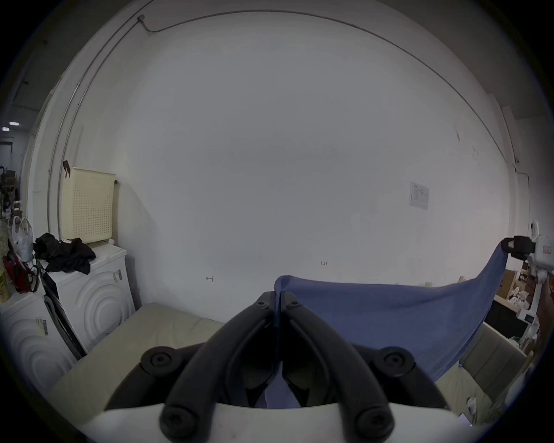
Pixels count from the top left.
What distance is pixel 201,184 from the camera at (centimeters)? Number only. 82.9
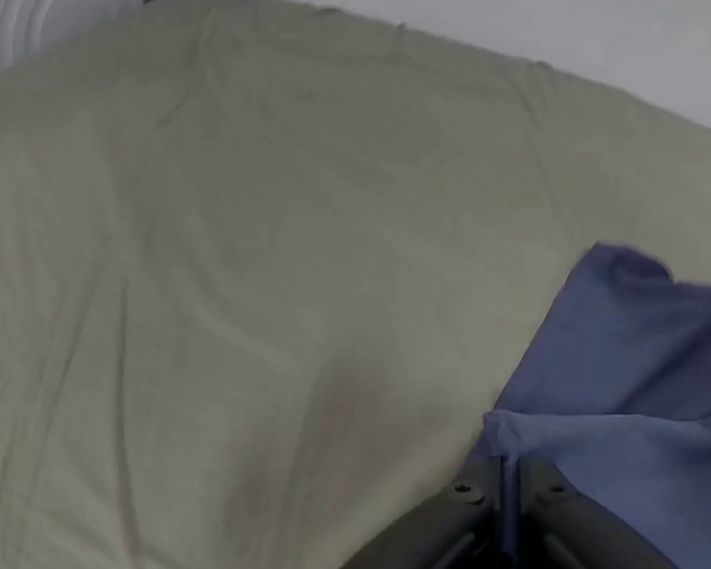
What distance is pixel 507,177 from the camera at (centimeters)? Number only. 45.4
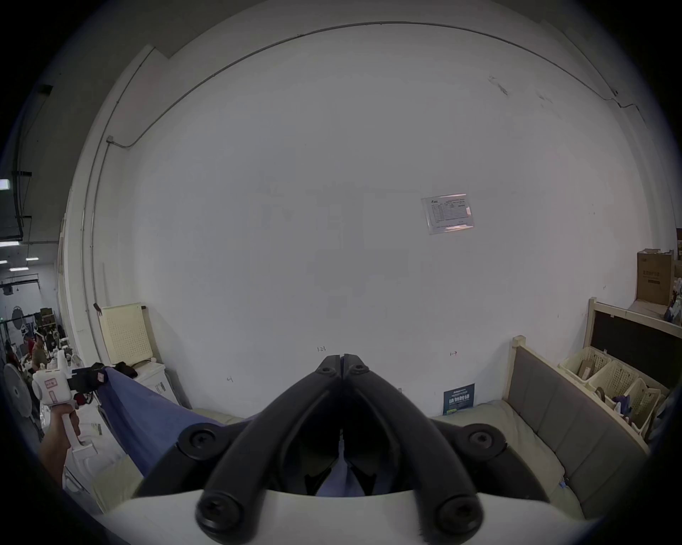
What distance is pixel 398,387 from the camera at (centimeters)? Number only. 85.3
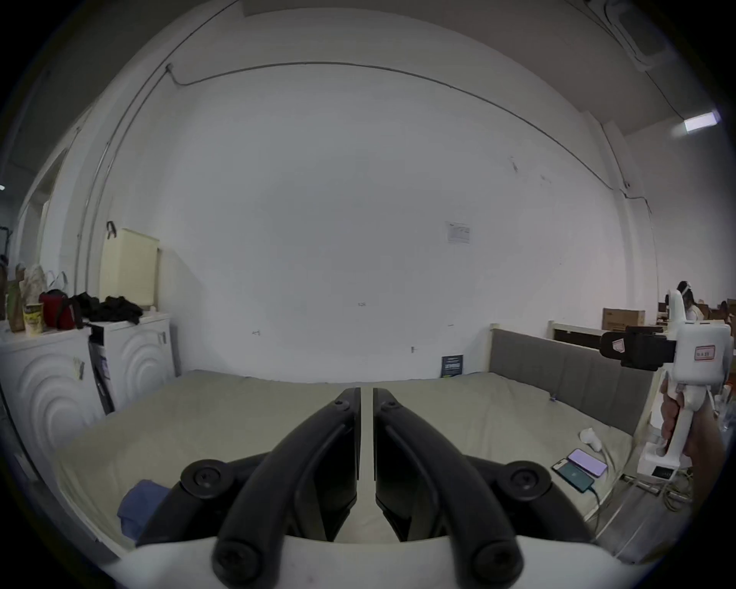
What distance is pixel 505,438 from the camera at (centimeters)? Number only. 59.4
